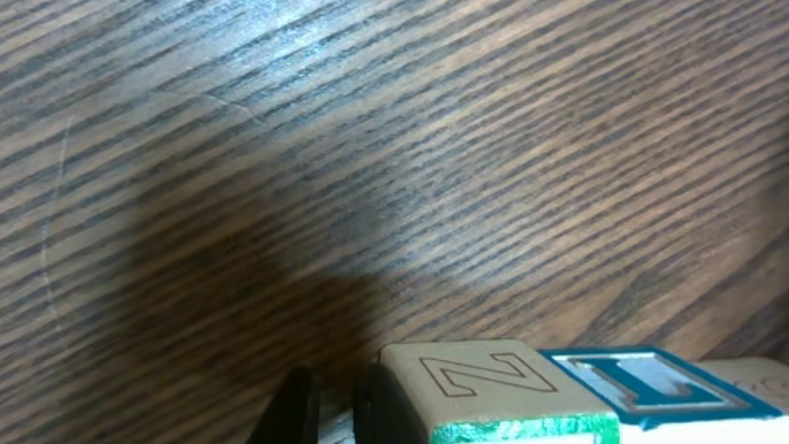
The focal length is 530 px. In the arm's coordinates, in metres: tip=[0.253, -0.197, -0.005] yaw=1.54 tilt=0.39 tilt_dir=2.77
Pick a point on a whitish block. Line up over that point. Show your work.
Whitish block: at (786, 386)
Where the gripper would land: (322, 380)
Error right in the image ≈ 0.089 m
Error up in the image ≈ 0.000 m
Image right, in the arm's axes = (cos(yaw), sin(yaw)) = (cos(1.54), sin(1.54)) = (0.031, 1.000)
Image up, in the arm's axes = (-sin(yaw), cos(yaw)) = (-1.000, 0.031)
Move = error right × image right + error up × image up = 0.089 × (0.031, 1.000) + 0.000 × (-1.000, 0.031) = (0.003, 0.089) m
Goal = tip + move = (0.253, -0.197) + (0.003, 0.089) = (0.256, -0.108) m
Distance to move = √(0.003² + 0.089²) = 0.089 m
Already lined up (within 0.02 m)? 0.089 ≥ 0.02, so no
